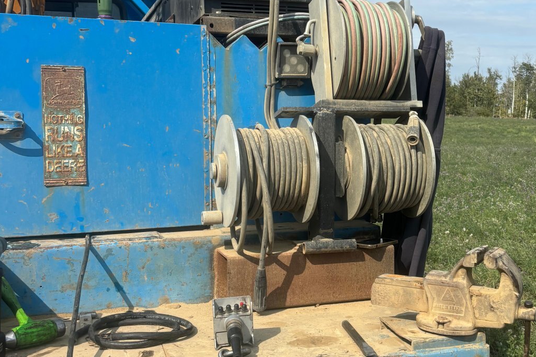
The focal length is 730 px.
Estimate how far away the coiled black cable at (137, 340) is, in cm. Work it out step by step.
Edges: (87, 334), (191, 323)
Physical size across the line of sight ~ 36.0 cm
Apparent size = sqrt((191 - 87)**2 + (334 - 323)**2) = 105 px
Depth = focal length * physical size / apparent size = 730 * 36.0 / 105 = 250.3 cm
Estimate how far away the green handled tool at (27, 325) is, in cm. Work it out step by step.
Edges: (8, 282), (8, 348)
Physical size across the line of sight ~ 21.7 cm
Apparent size = 348 - 282 = 66 px
Depth = focal length * physical size / apparent size = 730 * 21.7 / 66 = 240.0 cm
